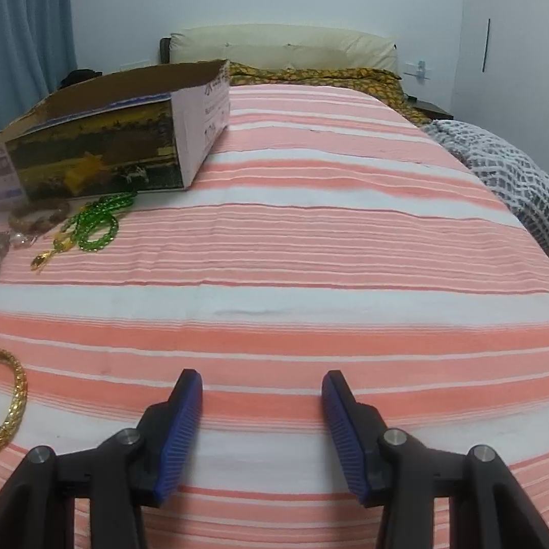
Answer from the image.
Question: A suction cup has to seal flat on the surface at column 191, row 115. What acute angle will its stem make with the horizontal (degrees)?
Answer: 5

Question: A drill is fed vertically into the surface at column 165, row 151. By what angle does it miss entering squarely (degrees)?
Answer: 89

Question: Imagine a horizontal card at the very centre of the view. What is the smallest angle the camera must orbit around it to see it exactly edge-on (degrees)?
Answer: 44

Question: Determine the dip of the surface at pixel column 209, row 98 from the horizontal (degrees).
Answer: 82

